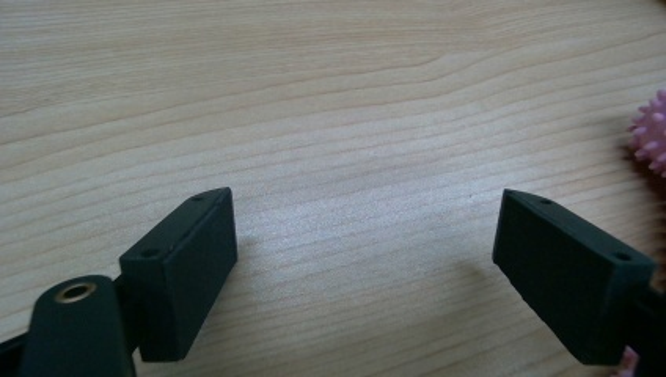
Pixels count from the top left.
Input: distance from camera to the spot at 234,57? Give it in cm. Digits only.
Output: 14.3
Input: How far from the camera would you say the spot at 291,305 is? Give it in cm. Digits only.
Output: 9.6
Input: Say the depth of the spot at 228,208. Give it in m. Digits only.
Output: 0.086
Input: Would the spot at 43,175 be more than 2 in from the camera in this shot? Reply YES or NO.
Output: YES
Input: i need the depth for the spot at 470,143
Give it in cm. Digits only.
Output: 12.8
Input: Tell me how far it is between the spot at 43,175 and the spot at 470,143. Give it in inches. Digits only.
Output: 5.9
